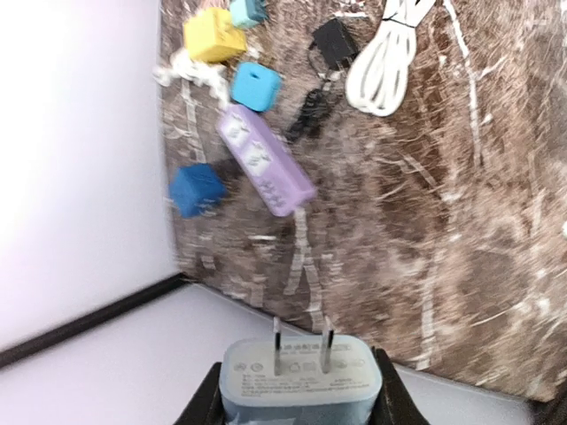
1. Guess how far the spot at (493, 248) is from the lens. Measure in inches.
9.9 in
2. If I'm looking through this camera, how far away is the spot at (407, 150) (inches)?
11.3 in
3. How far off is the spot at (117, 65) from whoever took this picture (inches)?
18.4 in
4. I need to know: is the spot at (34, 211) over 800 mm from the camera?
no
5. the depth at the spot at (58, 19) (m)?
0.355 m
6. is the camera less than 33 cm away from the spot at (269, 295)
no
